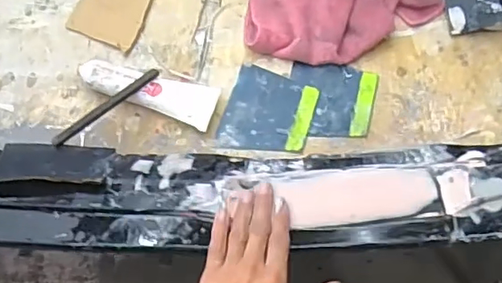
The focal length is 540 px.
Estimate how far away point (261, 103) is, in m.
0.606
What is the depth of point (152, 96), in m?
0.604
